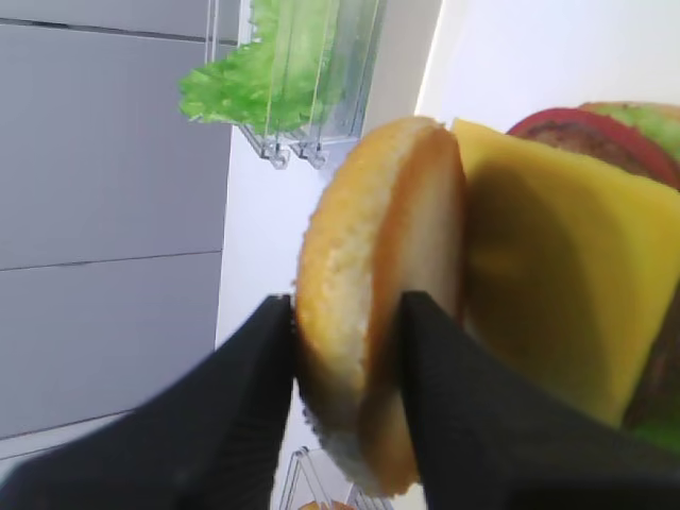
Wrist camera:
is the spot at pixel column 347, row 367 nearer to camera compared to the spot at pixel column 191, row 404
Return a boolean.
false
Guess how far the spot at pixel column 435, row 290 is from the lens. (Unit: mm) Reply in plain English.
The z-distance from the camera to the spot at pixel column 435, row 290 is 135 millimetres.
How far does the camera sit from the spot at pixel column 368, row 179? (Unit: mm) Reply in plain English.
The distance from the camera to the spot at pixel column 368, row 179 is 112 millimetres.
Distance of the spot at pixel column 481, row 367 from the lens? (Unit: mm) Reply in plain English.
Seen from the camera, the spot at pixel column 481, row 367 lies at a depth of 83 millimetres.
Does the camera see the spot at pixel column 162, row 97 from a shorter distance than the spot at pixel column 135, row 397? Return a boolean.
true
How far do you reckon the spot at pixel column 135, row 397 is from the spot at pixel column 368, row 179? (Unit: mm) Reply in plain English.
The actual distance between the spot at pixel column 135, row 397 and the spot at pixel column 368, row 179 is close to 1293 millimetres.
